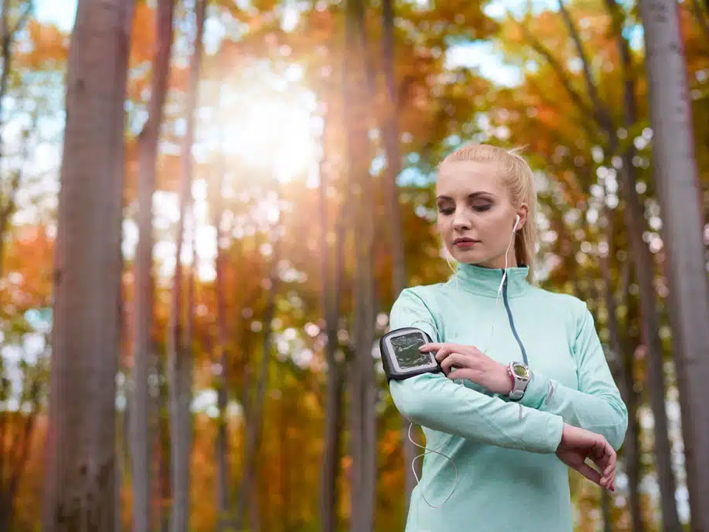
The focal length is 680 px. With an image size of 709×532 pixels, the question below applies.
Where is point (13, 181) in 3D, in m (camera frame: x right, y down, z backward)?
(-5.98, -1.48, -11.99)

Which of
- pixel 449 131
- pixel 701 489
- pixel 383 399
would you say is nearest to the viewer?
pixel 701 489

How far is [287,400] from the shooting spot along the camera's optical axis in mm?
19659

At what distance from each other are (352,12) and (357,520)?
22.9 feet

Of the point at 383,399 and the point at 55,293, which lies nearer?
the point at 55,293

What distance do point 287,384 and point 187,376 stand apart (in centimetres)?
1039

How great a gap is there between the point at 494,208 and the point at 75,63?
2342 millimetres

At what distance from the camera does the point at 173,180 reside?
10.9 metres

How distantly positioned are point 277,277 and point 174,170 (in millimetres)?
3398

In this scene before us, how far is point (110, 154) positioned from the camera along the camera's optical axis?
306 centimetres

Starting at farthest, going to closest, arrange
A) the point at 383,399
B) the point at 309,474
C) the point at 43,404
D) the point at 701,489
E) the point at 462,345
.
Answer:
the point at 309,474 → the point at 43,404 → the point at 383,399 → the point at 701,489 → the point at 462,345

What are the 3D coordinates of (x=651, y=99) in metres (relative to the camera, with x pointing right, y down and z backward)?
(1.88, -1.05, -4.26)

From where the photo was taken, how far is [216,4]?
9548mm

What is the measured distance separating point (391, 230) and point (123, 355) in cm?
849

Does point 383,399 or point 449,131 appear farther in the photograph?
point 383,399

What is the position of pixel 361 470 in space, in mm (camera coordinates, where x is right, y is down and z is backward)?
(114, 3106, -10312)

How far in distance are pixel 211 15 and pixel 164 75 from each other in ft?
11.4

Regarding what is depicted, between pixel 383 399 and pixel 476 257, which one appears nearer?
pixel 476 257

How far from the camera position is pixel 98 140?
9.90ft

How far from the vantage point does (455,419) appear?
1.36 m

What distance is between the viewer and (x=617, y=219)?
1172 cm

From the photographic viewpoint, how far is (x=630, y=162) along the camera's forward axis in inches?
337

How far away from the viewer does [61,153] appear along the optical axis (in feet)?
10.2
